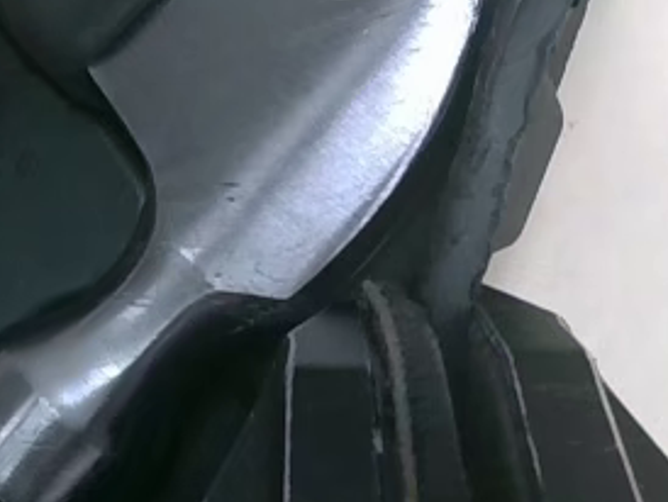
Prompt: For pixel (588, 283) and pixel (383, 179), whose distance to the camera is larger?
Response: pixel (588, 283)

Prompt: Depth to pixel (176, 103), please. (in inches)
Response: approx. 3.9 inches

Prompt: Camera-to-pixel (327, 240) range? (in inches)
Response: approx. 3.7 inches

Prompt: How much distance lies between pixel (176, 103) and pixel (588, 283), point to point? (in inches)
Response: approx. 2.4 inches

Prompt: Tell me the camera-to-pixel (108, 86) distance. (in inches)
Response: approx. 4.1 inches

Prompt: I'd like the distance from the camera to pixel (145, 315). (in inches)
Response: approx. 3.7 inches

